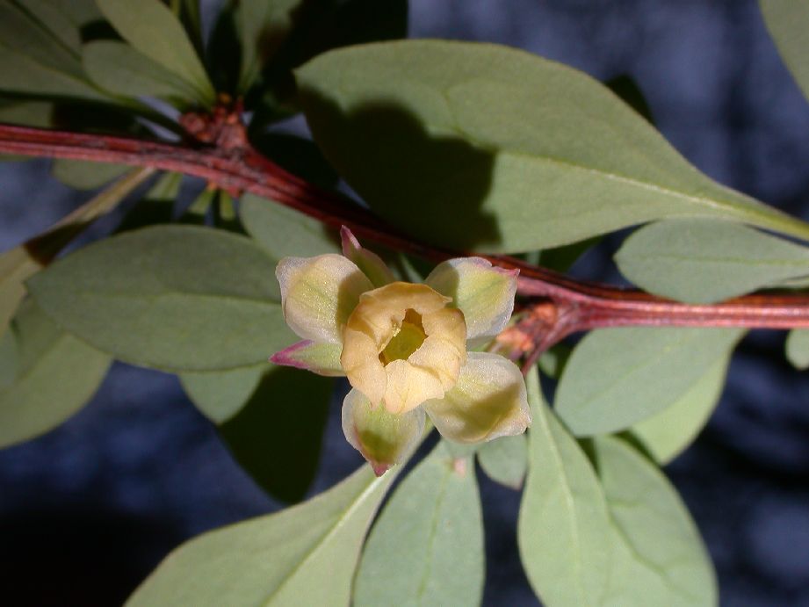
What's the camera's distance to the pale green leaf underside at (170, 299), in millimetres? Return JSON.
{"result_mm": 47}
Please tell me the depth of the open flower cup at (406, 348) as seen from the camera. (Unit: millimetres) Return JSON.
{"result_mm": 39}
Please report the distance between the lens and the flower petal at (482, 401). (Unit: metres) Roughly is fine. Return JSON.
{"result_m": 0.04}
